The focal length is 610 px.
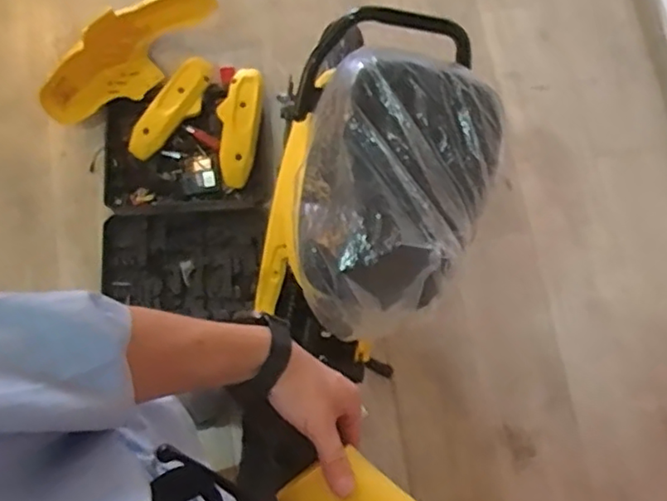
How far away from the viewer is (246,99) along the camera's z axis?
1516mm

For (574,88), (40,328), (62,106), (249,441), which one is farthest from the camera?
(574,88)

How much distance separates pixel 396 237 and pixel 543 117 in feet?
3.307

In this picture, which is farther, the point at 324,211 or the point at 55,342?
the point at 324,211

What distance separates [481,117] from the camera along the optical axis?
33.16 inches

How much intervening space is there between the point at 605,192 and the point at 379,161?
0.974m

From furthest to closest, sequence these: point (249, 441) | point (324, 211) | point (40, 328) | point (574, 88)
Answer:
point (574, 88), point (249, 441), point (324, 211), point (40, 328)

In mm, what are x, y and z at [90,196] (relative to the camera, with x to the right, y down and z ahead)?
(-607, -136, 1477)

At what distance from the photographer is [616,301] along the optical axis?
5.044 ft

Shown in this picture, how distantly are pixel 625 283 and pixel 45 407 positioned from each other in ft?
4.856

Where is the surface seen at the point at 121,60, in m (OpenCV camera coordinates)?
(-0.523, -0.468, 1.456)

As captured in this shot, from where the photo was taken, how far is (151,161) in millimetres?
1480

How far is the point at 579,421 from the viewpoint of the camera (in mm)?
1463

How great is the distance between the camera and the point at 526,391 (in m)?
1.471

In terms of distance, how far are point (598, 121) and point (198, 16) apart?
103.2 centimetres

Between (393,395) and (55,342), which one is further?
(393,395)

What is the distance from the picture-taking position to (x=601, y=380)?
149.8cm

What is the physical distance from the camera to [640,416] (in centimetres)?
147.5

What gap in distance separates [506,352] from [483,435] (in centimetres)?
19.5

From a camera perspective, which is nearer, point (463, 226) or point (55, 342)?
point (55, 342)

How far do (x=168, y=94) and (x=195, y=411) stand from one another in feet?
2.539

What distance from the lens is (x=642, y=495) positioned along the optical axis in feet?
4.655

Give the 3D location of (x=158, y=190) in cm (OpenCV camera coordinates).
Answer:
(-43.3, -14.9, 147.6)
